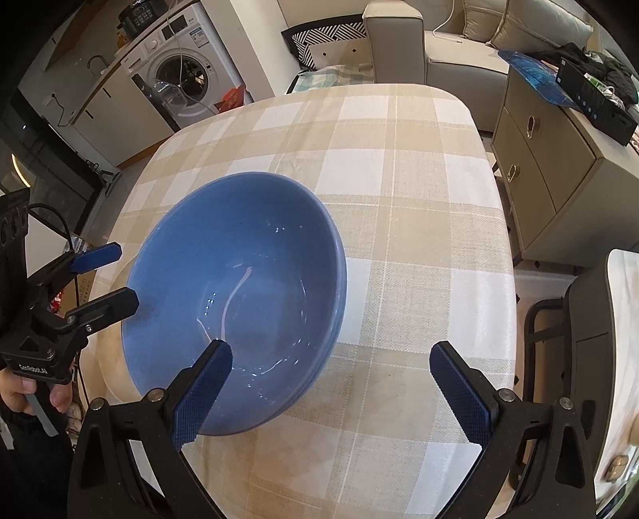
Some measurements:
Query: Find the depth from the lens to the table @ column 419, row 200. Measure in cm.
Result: Roughly 23.1 centimetres
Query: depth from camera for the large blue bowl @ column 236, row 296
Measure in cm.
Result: Roughly 20.2 centimetres
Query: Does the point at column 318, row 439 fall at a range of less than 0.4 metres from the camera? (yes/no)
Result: Yes
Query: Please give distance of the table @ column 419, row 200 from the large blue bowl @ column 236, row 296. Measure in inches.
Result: Roughly 7.9 inches
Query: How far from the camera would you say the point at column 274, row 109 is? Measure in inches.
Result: Roughly 14.3 inches
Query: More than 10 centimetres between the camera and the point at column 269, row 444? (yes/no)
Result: Yes
